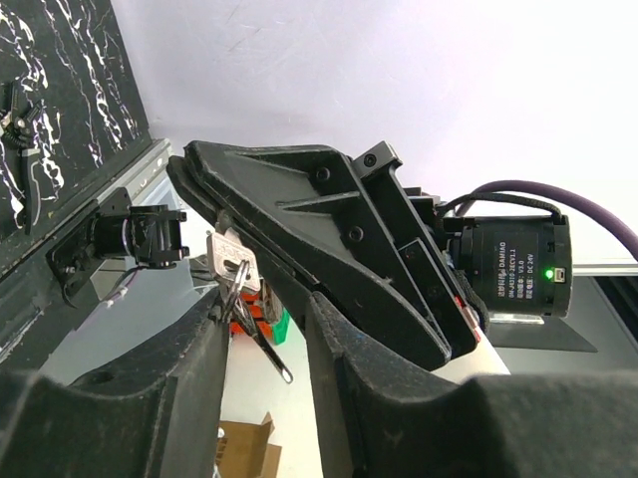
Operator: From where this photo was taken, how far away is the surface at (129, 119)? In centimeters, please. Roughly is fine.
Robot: 70 centimeters.
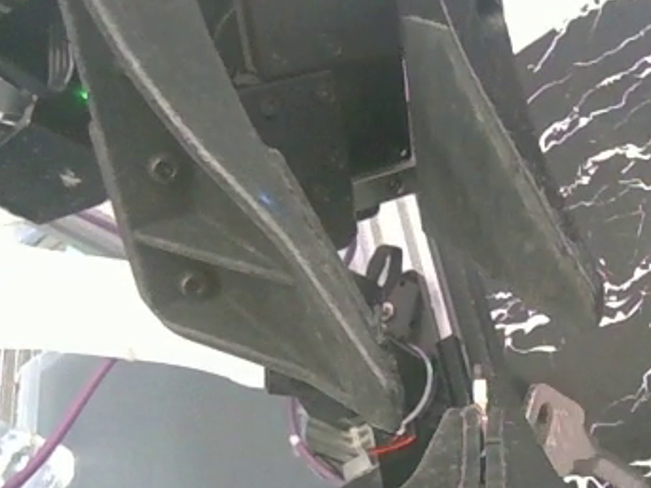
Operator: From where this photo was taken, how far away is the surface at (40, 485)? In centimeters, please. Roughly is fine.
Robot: 89 centimeters.
